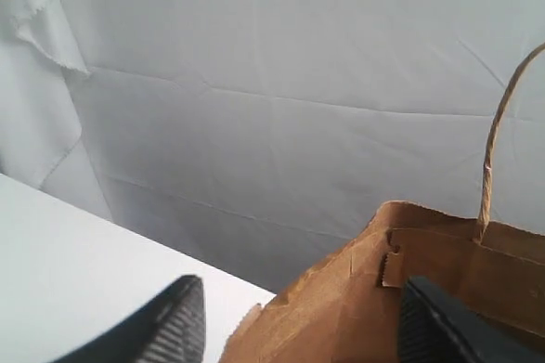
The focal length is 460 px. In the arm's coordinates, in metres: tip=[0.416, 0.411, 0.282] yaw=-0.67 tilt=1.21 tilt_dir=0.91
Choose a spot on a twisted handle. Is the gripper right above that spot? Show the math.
Twisted handle: at (497, 122)
Going straight down, the gripper lands: below the image
Error right in the image: about 0.098 m
Error up in the image: about 0.131 m
Image right, in the arm's axes = (cos(yaw), sin(yaw)) = (cos(-0.67), sin(-0.67)) = (0.784, -0.621)
Image up, in the arm's axes = (-sin(yaw), cos(yaw)) = (0.621, 0.784)
Move = error right * image right + error up * image up = 0.098 * (0.784, -0.621) + 0.131 * (0.621, 0.784) = (0.158, 0.042) m
Target = tip + move = (0.416, 0.411) + (0.158, 0.042) = (0.574, 0.453) m
Distance to move = sqrt(0.158^2 + 0.042^2) = 0.163 m
Lined up (within 0.02 m)? 0.163 >= 0.02, so no
